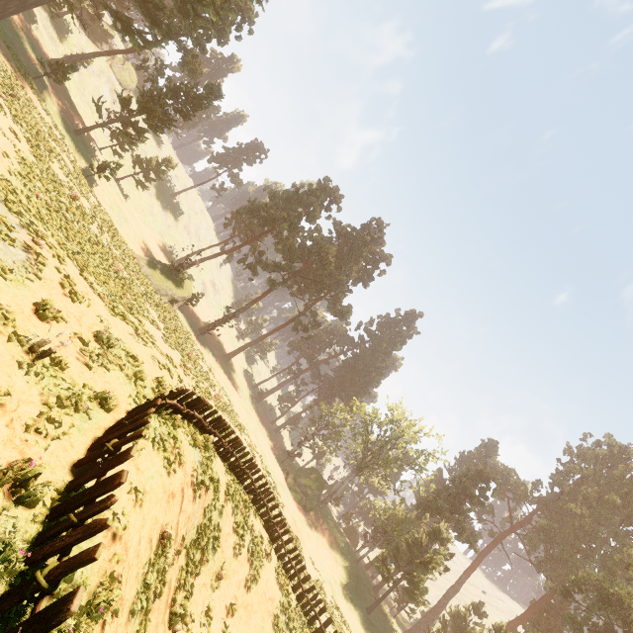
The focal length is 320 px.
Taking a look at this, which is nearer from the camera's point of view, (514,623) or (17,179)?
(17,179)

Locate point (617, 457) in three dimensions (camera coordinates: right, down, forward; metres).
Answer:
(57.33, 26.83, 60.25)

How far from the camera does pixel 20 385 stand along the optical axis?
6.17 m

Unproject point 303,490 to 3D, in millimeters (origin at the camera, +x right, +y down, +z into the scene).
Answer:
(-1975, 25674, 46812)

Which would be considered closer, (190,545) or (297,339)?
(190,545)

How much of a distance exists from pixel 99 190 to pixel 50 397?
35472 millimetres

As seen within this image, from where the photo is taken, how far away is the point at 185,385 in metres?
14.8

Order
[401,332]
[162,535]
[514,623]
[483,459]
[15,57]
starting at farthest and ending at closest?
[483,459] > [401,332] > [514,623] > [15,57] > [162,535]

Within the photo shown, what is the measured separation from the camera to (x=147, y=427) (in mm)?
8703

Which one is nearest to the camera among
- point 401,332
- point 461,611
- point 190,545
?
point 190,545

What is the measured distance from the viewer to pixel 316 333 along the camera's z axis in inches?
2852

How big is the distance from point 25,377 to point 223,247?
59.1 m

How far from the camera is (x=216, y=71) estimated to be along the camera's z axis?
234 feet

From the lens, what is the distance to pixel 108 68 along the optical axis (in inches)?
2162

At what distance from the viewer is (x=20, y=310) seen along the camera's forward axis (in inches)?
299

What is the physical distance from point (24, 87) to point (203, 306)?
1677 inches

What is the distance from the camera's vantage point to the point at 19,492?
15.9 ft

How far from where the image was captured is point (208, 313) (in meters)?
65.1

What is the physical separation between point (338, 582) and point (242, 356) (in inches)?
1862

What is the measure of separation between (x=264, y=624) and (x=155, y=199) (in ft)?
220

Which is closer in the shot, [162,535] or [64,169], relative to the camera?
[162,535]

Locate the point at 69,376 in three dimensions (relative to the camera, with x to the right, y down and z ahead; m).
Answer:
(-5.93, 1.44, 7.61)

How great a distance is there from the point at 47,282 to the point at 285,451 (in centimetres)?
5750
